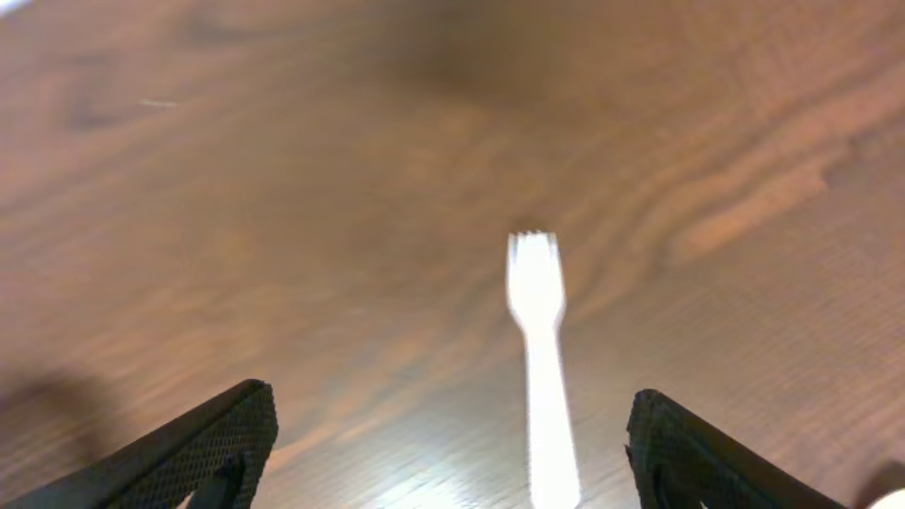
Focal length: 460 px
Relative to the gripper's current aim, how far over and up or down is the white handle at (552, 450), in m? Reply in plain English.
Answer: Roughly 0.058 m right and 0.138 m down.
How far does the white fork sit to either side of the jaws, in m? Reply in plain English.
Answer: Maybe 0.048 m right.
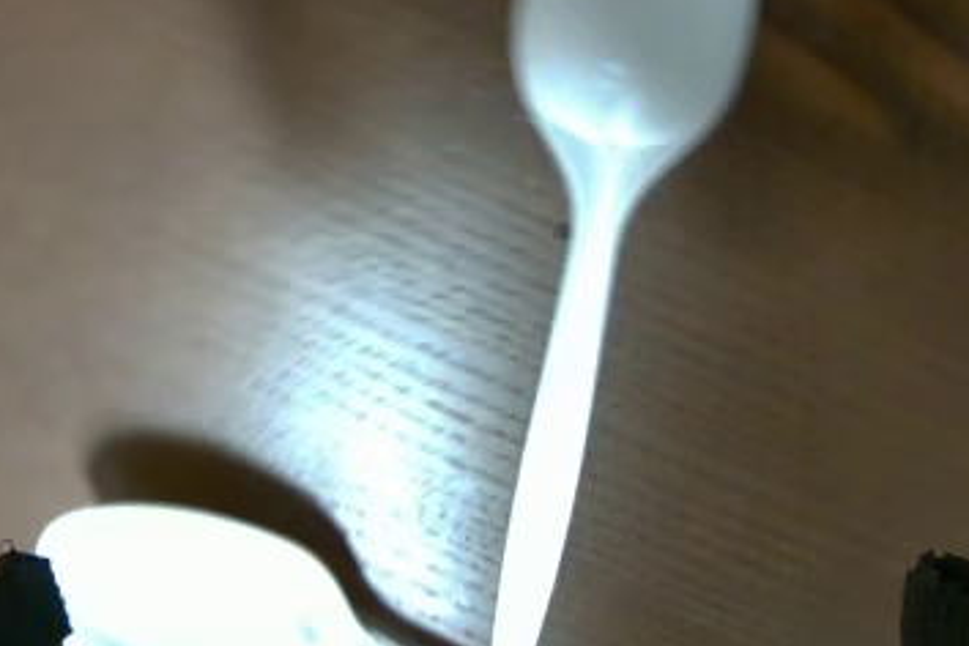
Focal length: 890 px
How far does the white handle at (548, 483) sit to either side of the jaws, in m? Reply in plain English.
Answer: Maybe 0.016 m right.
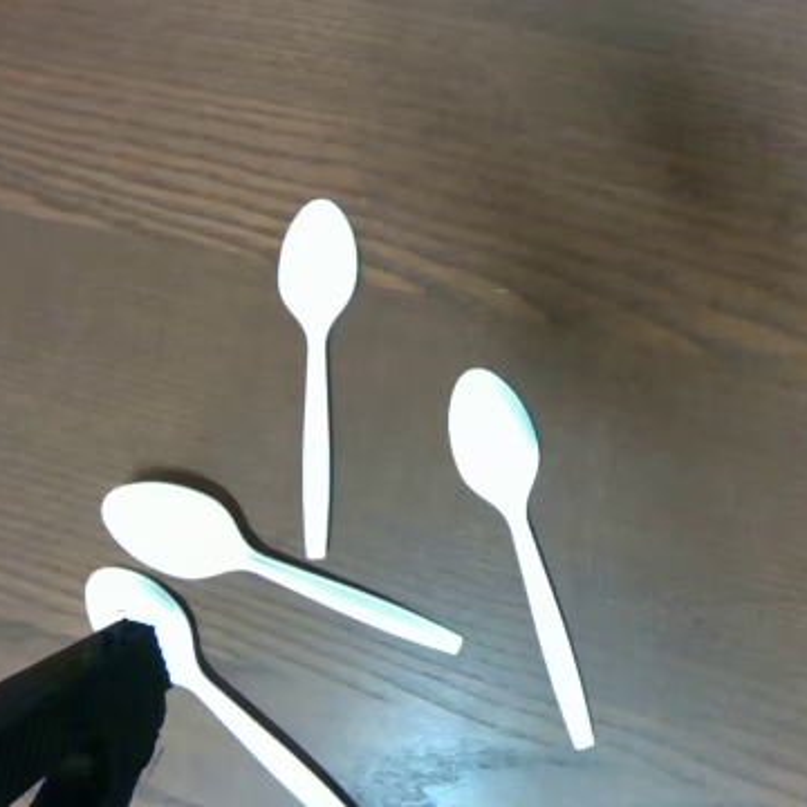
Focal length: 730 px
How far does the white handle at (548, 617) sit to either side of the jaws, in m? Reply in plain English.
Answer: Maybe 0.023 m right.
